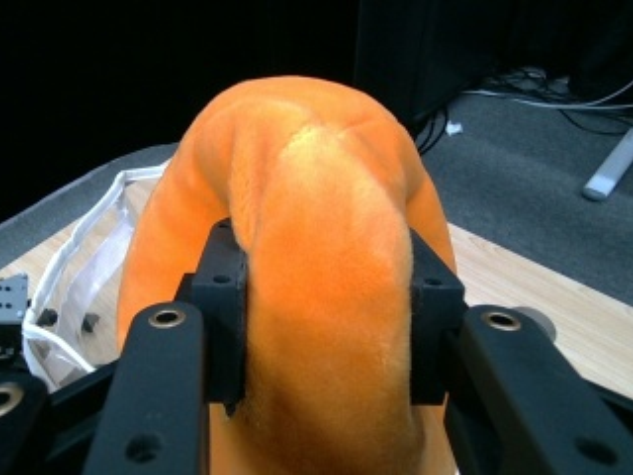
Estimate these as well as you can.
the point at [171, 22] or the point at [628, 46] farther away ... The point at [628, 46]
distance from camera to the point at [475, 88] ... 1.9 m
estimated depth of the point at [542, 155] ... 1.6 m
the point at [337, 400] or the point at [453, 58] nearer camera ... The point at [337, 400]
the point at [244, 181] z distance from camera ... 0.1 m
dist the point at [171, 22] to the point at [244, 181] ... 1.3 m
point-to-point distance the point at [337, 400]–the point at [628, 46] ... 2.1 m
